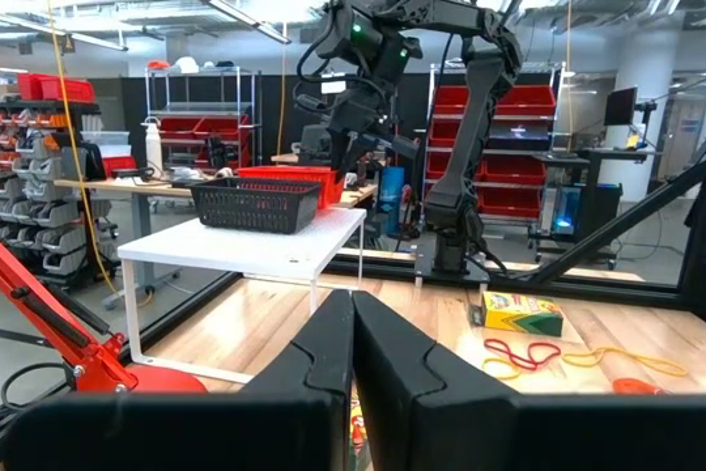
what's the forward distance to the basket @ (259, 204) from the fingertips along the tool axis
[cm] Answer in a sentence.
Depth-wise, along the approach, the basket @ (259, 204) lies in front of the fingers by 39.7 cm.
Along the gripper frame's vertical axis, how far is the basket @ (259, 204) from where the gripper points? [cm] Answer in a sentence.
In the gripper's frame, the vertical correction needed to align with the basket @ (259, 204) is 8.0 cm down.
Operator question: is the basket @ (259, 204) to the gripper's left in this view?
yep
